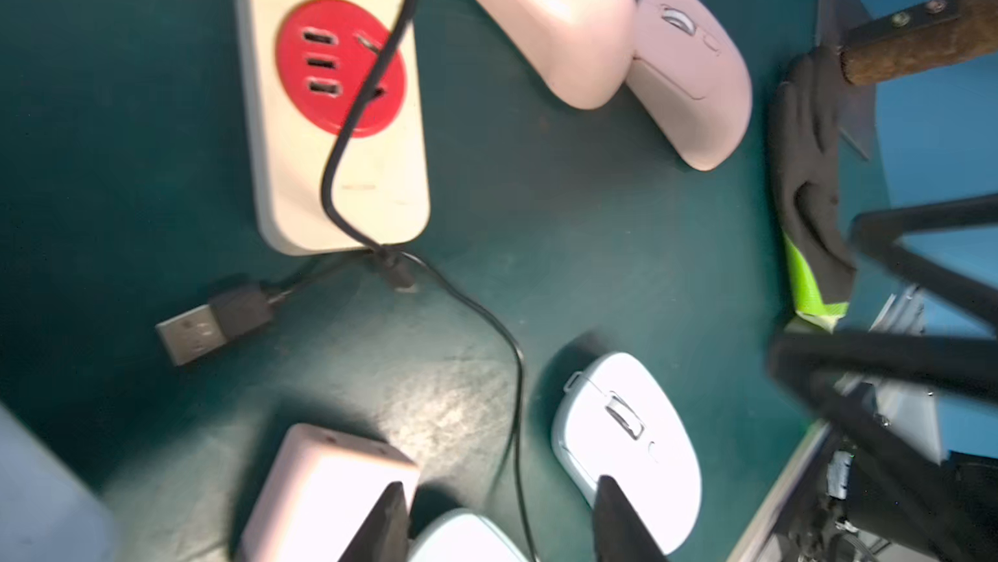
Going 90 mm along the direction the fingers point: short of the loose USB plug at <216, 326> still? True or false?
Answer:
false
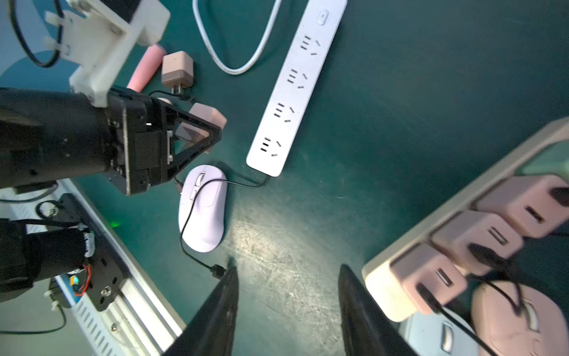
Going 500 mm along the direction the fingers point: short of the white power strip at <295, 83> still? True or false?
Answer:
false
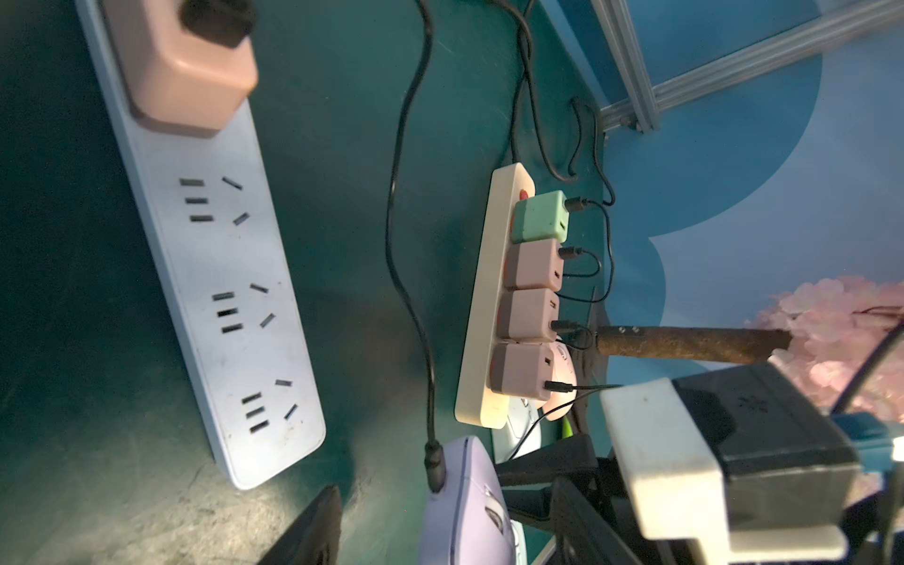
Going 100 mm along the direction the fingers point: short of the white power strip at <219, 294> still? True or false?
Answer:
false
